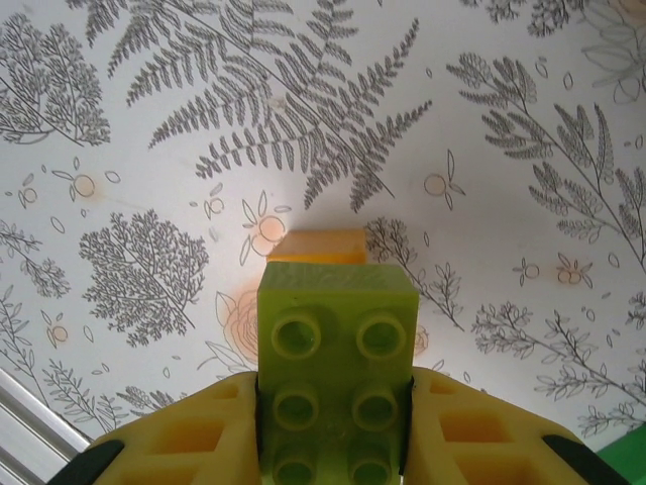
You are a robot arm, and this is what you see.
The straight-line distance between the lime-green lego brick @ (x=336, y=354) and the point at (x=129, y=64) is 14.0 centimetres.
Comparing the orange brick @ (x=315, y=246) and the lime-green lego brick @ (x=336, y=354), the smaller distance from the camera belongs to the lime-green lego brick.
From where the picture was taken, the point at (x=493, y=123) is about 14.5 centimetres away.
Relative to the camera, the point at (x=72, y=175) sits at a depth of 16.4 centimetres.
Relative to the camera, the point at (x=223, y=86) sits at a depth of 15.0 centimetres.
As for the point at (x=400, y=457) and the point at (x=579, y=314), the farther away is the point at (x=579, y=314).
